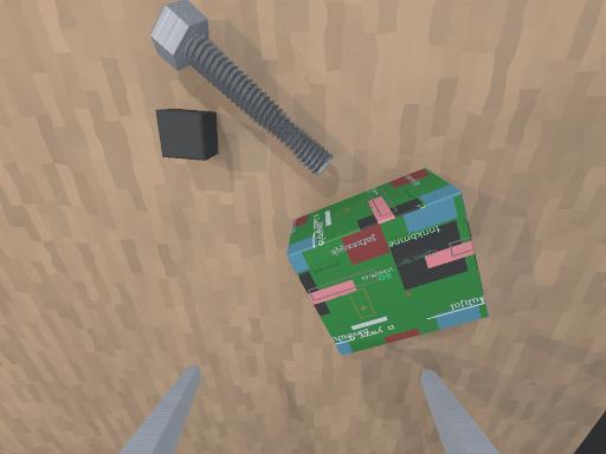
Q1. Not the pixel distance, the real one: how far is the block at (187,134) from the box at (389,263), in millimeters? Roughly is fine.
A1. 125

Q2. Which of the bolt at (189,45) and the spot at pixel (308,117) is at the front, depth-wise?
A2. bolt at (189,45)

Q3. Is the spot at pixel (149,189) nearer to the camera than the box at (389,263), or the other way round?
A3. box at (389,263)

